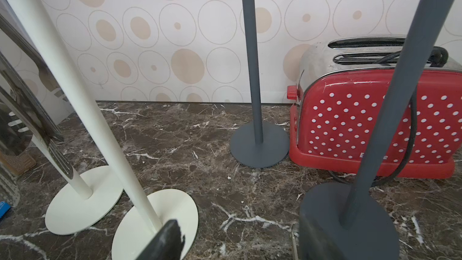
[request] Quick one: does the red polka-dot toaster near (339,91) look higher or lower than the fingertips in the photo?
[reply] higher
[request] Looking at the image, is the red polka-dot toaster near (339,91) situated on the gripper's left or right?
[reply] right
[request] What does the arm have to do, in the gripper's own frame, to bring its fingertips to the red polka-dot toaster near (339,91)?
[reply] right by 14.7 centimetres, down by 2.4 centimetres and forward by 22.4 centimetres
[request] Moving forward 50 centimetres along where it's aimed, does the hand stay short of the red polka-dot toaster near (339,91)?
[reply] no
